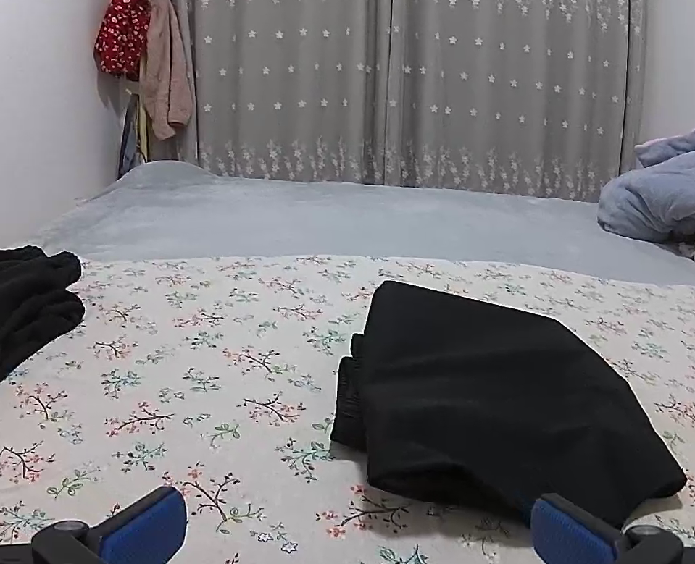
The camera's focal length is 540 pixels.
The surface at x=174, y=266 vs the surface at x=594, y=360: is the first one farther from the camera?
Yes.

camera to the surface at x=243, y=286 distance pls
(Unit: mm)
687 millimeters.

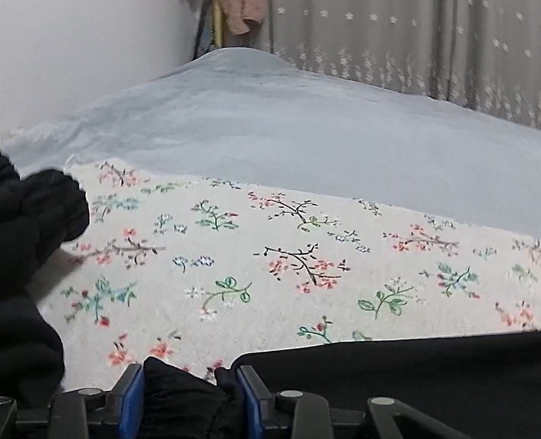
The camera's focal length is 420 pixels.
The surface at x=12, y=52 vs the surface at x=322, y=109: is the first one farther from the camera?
Yes.

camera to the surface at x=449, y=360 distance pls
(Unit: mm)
180 millimeters.

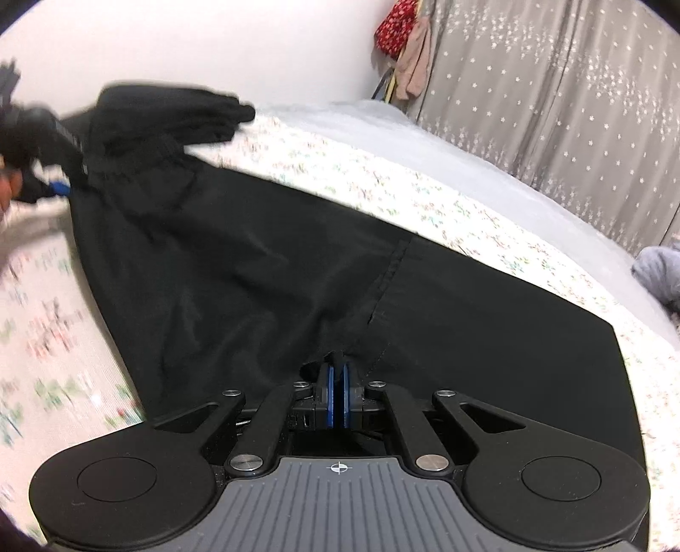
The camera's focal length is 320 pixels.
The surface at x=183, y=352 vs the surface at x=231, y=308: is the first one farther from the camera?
No.

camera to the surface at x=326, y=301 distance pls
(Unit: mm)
197 millimeters.

